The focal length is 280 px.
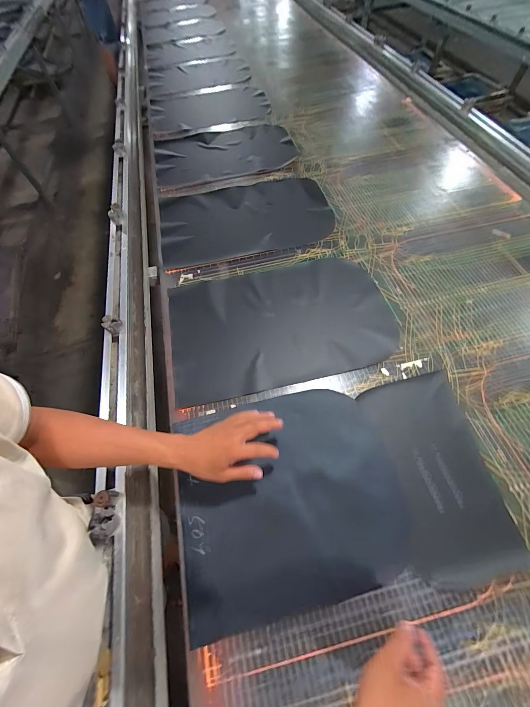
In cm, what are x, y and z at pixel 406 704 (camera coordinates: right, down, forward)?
(14.6, 36.2, 28.8)

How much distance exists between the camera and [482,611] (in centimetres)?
40.1

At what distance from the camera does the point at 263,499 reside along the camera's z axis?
1.619ft

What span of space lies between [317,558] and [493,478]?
1.084ft

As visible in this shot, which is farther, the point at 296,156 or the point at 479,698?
the point at 296,156

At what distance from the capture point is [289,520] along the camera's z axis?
482 millimetres

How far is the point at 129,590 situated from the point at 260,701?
0.759ft

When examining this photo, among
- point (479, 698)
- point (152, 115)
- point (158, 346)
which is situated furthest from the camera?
point (152, 115)

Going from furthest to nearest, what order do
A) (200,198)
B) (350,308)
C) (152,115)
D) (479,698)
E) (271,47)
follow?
(271,47) → (152,115) → (200,198) → (350,308) → (479,698)

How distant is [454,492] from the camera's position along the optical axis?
46.7 centimetres

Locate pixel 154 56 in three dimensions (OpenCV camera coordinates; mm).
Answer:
(-664, -1777, 1670)

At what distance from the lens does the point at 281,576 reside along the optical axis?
17.22 inches

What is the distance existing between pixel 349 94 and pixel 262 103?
42.4 centimetres

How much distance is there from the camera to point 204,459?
1.408 ft

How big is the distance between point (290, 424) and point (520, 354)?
0.517 meters

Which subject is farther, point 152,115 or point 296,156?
point 152,115

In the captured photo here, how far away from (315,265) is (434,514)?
1.958 ft

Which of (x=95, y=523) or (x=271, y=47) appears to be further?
(x=271, y=47)

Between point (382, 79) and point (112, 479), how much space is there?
2.017m

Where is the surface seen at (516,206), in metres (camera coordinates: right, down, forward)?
(0.763, -0.445, 0.846)

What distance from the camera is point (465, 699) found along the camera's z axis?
0.361 meters

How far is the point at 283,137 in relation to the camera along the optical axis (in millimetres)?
1104

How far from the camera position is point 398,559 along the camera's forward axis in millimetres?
437
